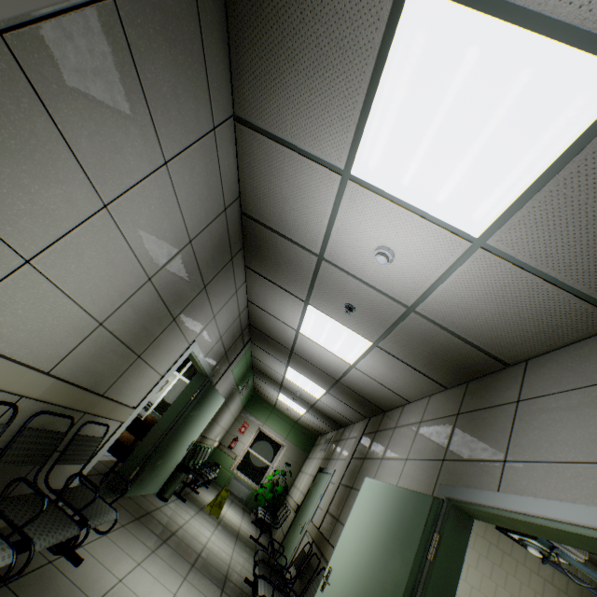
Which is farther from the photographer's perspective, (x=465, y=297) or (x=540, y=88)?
(x=465, y=297)

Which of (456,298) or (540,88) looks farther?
(456,298)

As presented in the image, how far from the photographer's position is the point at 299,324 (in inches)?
178

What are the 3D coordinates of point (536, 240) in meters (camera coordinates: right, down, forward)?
(1.40, -0.34, 1.75)

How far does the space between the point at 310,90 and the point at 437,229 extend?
1.21m

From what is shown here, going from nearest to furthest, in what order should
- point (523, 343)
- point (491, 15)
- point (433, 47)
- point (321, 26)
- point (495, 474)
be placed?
point (491, 15), point (433, 47), point (321, 26), point (495, 474), point (523, 343)

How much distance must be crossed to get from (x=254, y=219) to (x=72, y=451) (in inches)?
106

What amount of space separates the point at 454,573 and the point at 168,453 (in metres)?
4.61

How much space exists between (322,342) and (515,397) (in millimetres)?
2560

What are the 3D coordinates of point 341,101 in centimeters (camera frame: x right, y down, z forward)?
(26, -116, 176)

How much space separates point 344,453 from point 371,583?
3964 mm

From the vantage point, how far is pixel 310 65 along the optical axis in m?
1.71

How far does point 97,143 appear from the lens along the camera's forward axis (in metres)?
1.52

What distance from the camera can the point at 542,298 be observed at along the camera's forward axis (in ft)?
6.59

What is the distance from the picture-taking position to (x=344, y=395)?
19.2 feet

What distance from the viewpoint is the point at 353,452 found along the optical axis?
225 inches

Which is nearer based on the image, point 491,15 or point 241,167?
point 491,15

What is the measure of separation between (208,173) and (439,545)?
133 inches

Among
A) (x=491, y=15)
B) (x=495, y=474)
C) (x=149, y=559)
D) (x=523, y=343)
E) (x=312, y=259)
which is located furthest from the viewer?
(x=149, y=559)

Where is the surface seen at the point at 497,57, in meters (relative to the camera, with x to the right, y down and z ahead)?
(0.85, -1.03, 1.28)

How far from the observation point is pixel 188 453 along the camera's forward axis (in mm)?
6922

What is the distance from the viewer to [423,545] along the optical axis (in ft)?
7.59

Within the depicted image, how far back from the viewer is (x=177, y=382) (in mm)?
8344
